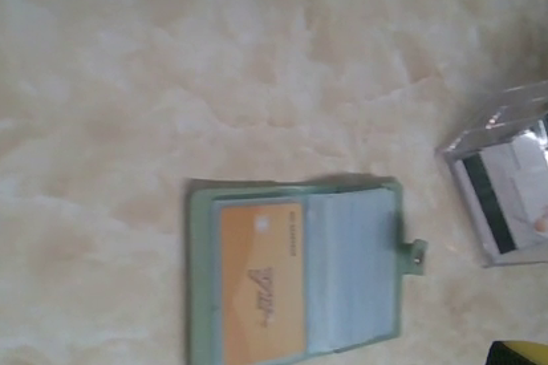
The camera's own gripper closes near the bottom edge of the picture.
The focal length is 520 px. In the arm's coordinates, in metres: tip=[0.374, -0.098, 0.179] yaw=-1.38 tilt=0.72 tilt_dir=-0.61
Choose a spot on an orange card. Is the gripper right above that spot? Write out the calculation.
Orange card: pixel (263, 304)
Spot straight below the gripper: (30, 255)
Error right in the picture ≈ 0.120 m
Error up in the picture ≈ -0.033 m
Picture right, in the arm's axes = (cos(yaw), sin(yaw)) = (cos(-1.38), sin(-1.38)) = (0.190, -0.982)
Picture up, in the arm's axes = (-sin(yaw), cos(yaw)) = (0.982, 0.190)
Move = error right · picture right + error up · picture up = 0.120 · (0.190, -0.982) + (-0.033) · (0.982, 0.190) = (-0.010, -0.124) m
Target = tip + move = (0.374, -0.098) + (-0.010, -0.124) = (0.364, -0.222) m
Length of the move = √((-0.010)² + (-0.124)²) = 0.124 m
Lined up (within 0.02 m)? 0.124 ≥ 0.02, so no
